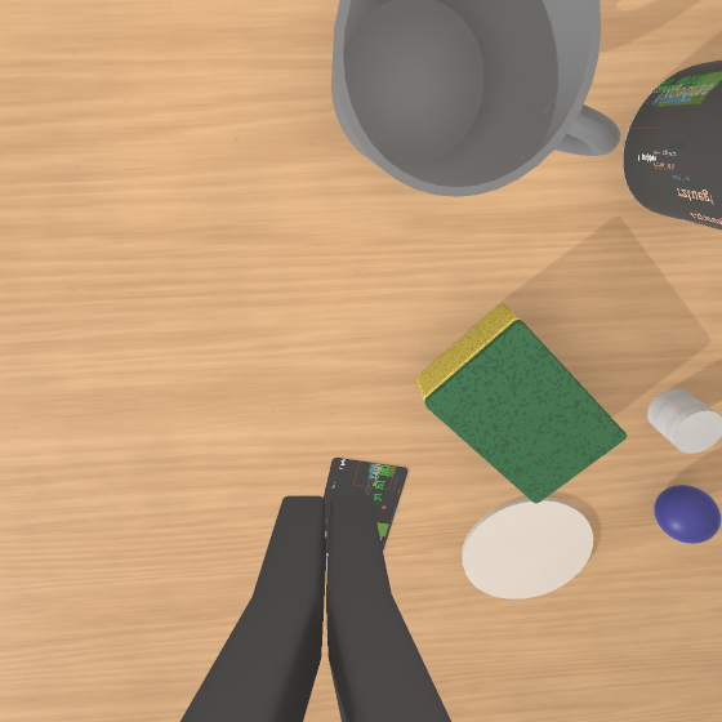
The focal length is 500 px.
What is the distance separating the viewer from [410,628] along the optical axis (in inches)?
16.39

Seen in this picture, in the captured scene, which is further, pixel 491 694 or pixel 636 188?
pixel 491 694

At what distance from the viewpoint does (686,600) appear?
0.42 m

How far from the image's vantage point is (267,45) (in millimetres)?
237

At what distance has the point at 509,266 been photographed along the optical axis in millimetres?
290

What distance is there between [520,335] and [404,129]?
0.405 ft

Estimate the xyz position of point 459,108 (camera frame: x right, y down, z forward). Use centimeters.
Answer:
(4.9, -12.6, 25.0)

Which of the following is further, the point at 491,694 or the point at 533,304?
the point at 491,694

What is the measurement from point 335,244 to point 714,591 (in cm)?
42.9

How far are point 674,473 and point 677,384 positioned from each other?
7.6cm

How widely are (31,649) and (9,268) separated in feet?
1.04

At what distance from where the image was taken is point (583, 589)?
1.341 ft

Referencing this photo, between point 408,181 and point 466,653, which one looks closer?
point 408,181

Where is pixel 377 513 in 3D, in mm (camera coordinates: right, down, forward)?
(12, 111, 361)

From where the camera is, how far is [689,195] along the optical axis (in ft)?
0.73

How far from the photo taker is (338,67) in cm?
14.4

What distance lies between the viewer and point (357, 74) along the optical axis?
0.789ft
